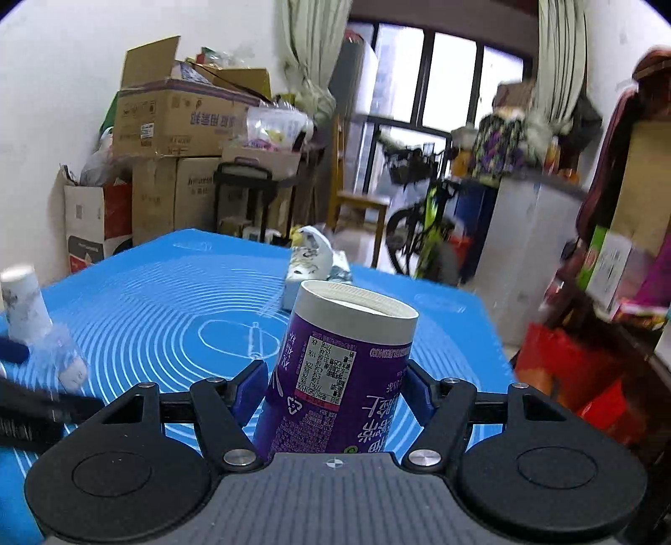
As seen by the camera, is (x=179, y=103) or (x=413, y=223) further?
(x=413, y=223)

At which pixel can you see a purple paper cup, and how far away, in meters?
(335, 372), 0.108 meters

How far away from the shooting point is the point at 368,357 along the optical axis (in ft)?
0.351

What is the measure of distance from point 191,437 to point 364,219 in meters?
2.864

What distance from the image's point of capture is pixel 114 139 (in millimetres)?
708

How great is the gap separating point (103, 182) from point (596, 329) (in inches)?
71.12

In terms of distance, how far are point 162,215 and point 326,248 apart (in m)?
0.703

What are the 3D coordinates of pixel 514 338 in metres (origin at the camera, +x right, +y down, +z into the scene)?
(0.839, 0.202, 1.283)

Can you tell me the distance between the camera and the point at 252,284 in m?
0.470

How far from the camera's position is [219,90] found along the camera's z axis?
77.4 cm

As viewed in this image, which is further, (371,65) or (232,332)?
(371,65)

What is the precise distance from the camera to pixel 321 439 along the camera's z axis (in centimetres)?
10.8

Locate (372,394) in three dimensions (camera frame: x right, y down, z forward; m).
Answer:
(0.014, 0.036, 0.109)

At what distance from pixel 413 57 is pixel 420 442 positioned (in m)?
3.377

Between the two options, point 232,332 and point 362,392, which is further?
point 232,332

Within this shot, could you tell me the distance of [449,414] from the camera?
0.074 metres

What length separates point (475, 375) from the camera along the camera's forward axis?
0.342 m

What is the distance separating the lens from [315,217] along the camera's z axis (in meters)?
2.050
